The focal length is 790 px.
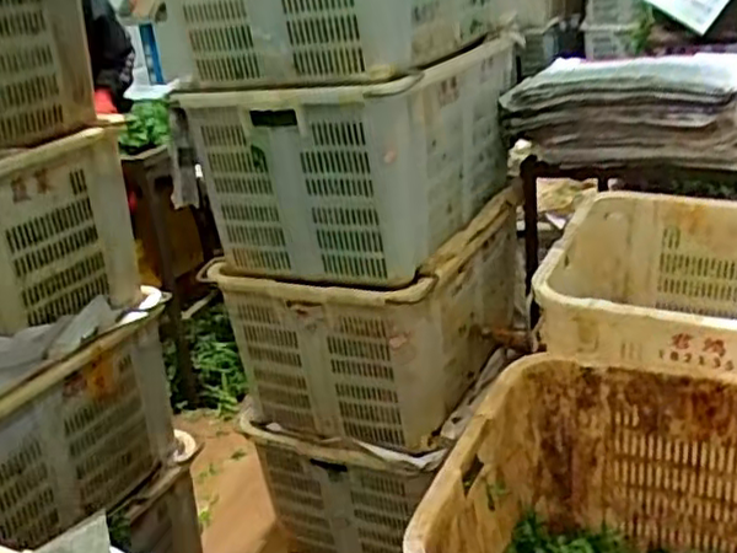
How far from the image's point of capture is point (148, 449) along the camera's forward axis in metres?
1.551

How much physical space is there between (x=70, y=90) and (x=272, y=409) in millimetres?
740

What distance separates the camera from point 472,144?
1.661 m

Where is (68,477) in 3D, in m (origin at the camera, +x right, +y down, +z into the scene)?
(-0.521, 0.348, 1.369)

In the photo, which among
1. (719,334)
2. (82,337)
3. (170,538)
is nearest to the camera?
(719,334)

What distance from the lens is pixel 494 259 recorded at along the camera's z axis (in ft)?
5.903

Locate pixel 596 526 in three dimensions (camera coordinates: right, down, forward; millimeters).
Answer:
(335, 368, 1161)

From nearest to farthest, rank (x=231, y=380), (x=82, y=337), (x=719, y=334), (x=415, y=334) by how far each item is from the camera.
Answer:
1. (x=719, y=334)
2. (x=82, y=337)
3. (x=415, y=334)
4. (x=231, y=380)

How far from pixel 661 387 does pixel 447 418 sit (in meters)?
0.648

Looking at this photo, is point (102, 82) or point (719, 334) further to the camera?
point (102, 82)

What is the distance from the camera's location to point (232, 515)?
202.6 centimetres

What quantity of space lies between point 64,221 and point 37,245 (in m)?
0.067

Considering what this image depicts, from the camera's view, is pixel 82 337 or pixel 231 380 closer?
pixel 82 337

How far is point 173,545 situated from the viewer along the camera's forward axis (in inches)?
64.69

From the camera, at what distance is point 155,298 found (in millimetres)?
1504

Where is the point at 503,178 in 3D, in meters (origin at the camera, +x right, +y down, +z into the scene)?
(0.316, -0.229, 1.854)

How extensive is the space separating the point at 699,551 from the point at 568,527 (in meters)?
0.185

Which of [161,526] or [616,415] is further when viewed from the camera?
[161,526]

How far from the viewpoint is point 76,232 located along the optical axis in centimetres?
132.6

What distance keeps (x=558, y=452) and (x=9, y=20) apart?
1.032m

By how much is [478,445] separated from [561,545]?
23.7cm

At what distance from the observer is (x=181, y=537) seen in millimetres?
1679

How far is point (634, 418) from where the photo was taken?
42.80 inches
